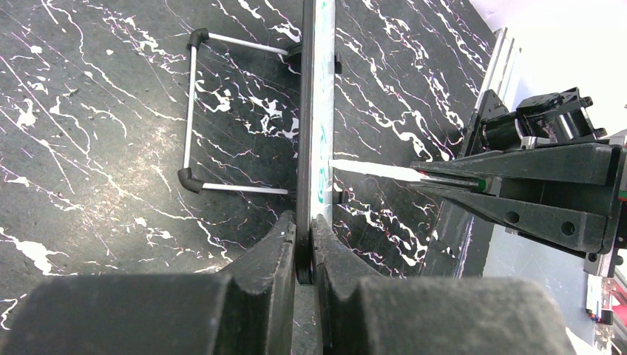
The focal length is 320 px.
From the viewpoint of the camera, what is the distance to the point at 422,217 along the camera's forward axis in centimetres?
43.4

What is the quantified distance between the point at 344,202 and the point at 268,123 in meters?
0.123

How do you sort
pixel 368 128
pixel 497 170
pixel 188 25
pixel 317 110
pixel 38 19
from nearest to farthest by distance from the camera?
pixel 317 110 → pixel 497 170 → pixel 38 19 → pixel 188 25 → pixel 368 128

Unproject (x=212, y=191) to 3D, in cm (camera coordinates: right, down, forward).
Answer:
(-8.7, 0.9, 29.3)

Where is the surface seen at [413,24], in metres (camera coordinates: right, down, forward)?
(0.169, -0.249, 0.504)

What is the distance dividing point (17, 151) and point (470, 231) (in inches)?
21.02

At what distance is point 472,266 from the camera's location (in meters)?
0.471

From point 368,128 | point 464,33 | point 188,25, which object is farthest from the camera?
point 464,33

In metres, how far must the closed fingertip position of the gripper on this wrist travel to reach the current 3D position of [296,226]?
0.025

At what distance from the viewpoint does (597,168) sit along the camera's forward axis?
0.171m

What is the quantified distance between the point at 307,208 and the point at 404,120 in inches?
14.39

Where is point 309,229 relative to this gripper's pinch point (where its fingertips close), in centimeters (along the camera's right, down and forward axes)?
(0.3, 0.1, -2.5)

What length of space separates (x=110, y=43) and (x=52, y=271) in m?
0.188

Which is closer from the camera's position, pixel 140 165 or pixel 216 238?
pixel 140 165

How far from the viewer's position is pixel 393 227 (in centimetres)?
40.3

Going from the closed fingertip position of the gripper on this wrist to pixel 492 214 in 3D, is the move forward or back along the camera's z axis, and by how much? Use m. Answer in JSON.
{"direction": "forward", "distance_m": 0.069}

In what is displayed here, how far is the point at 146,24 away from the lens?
28.8 centimetres

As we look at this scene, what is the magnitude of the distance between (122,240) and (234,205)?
0.313 feet

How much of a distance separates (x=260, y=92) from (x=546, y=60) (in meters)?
0.686

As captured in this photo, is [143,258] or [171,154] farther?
[171,154]

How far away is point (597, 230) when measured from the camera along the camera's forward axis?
0.172 metres

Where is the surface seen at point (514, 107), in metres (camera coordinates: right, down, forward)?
(0.417, -0.147, 0.636)

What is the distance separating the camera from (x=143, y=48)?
28.3 centimetres

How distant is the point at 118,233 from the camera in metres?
0.249

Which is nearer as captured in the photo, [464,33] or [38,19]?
[38,19]

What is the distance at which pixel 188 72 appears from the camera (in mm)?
301

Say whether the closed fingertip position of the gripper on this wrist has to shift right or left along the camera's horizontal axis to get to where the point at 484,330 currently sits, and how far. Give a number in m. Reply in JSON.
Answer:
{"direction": "right", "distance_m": 0.019}
